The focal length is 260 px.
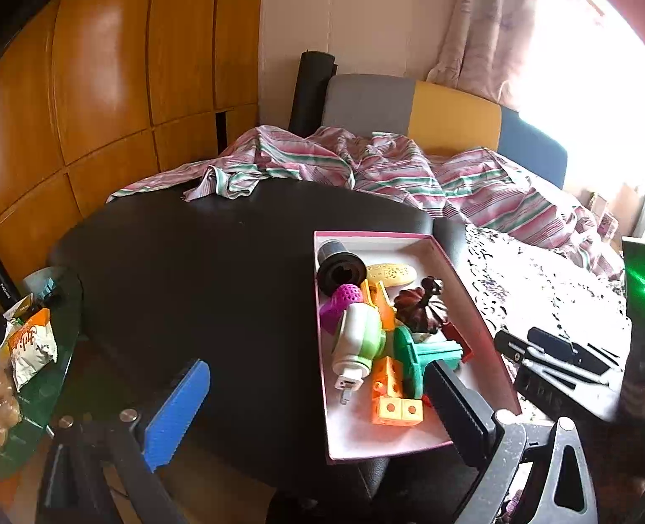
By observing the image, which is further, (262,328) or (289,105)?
(289,105)

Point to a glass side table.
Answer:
(63, 369)

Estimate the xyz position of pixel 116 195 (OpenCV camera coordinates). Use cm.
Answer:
(-63.5, -22.5, 59.5)

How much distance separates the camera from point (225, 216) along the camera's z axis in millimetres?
473

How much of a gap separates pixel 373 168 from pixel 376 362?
25.27 inches

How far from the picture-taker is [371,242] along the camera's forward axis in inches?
15.17

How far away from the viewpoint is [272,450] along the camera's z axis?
17.0 cm

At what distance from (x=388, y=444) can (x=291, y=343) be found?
0.142 meters

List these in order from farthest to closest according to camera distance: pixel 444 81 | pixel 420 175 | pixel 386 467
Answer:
pixel 444 81 → pixel 420 175 → pixel 386 467

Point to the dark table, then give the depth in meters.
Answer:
(192,264), 0.355 meters

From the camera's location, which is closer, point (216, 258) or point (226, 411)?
point (226, 411)

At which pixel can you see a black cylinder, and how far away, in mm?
(339, 270), 296 mm

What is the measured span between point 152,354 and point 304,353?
17.4cm

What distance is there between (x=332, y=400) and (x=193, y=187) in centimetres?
61.7

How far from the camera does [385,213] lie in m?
0.514

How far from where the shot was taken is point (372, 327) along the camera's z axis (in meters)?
0.213

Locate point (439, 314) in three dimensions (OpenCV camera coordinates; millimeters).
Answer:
(123, 53, 247)

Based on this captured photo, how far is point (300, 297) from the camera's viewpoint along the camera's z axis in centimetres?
31.3

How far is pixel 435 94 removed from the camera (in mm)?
815

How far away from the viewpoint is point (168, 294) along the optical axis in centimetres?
30.3
